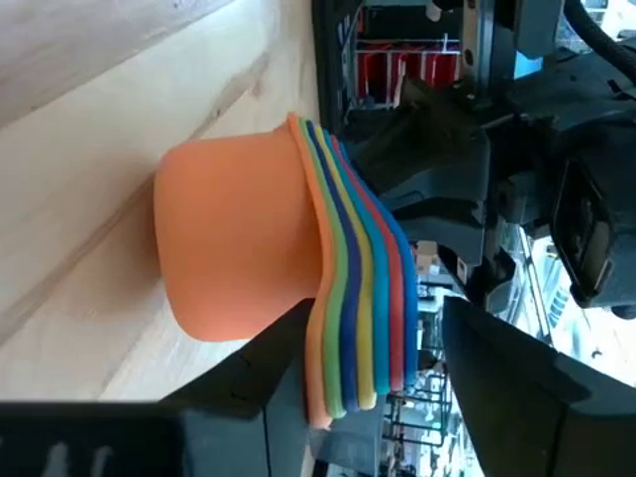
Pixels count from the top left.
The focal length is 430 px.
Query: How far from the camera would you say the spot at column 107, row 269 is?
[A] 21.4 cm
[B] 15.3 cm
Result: [B] 15.3 cm
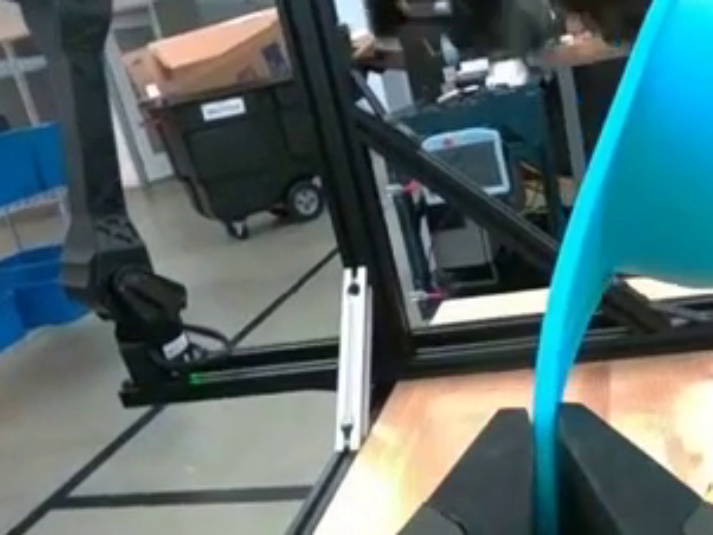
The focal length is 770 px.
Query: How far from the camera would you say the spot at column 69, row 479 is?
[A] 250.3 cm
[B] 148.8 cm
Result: [A] 250.3 cm
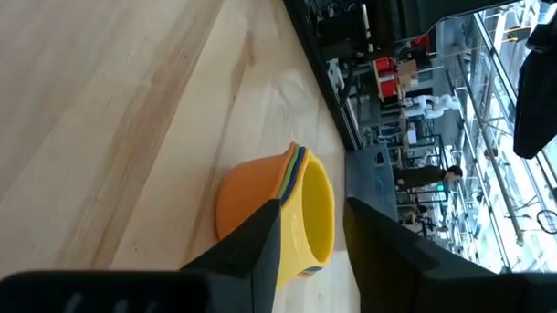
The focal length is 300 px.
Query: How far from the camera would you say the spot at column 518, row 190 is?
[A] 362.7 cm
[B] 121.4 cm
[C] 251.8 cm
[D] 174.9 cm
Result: [A] 362.7 cm
